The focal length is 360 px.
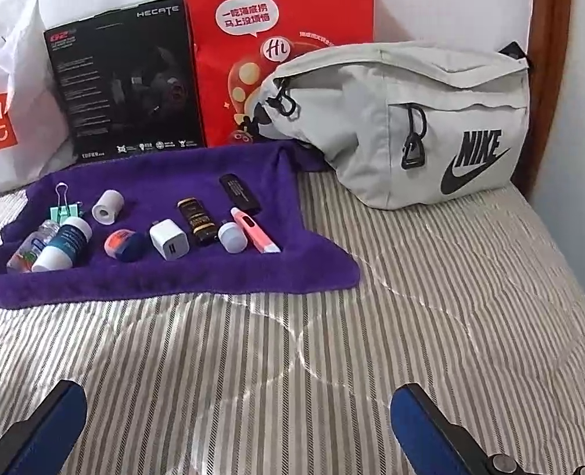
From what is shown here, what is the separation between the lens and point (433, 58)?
14.62 inches

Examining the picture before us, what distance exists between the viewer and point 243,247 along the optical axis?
33.4 cm

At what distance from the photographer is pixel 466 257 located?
347 mm

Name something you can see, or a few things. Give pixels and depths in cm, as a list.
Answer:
- dark tube (196,221): 35.6 cm
- black stick (239,191): 39.6 cm
- white charger plug (169,240): 31.5 cm
- grey Nike waist bag (418,117): 33.5 cm
- pink pen (253,230): 33.9 cm
- white tape roll (108,206): 35.9 cm

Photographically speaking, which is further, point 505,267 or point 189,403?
point 505,267

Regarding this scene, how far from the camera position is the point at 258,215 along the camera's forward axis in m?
0.380

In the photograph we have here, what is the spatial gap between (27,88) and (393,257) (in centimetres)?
51.3

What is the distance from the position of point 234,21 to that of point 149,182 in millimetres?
232

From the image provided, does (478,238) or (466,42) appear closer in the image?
(478,238)

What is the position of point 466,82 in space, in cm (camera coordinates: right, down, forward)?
(22.0, -19.5, 37.7)

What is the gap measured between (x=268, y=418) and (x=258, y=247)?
0.160m

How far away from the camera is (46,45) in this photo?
1.191 feet

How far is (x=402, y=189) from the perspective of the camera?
14.67 inches

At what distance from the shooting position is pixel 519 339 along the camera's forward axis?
0.883 ft

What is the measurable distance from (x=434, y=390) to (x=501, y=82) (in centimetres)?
39.5

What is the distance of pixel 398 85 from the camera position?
0.327m

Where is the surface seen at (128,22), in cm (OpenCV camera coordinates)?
(-19.6, -28.9, 36.9)
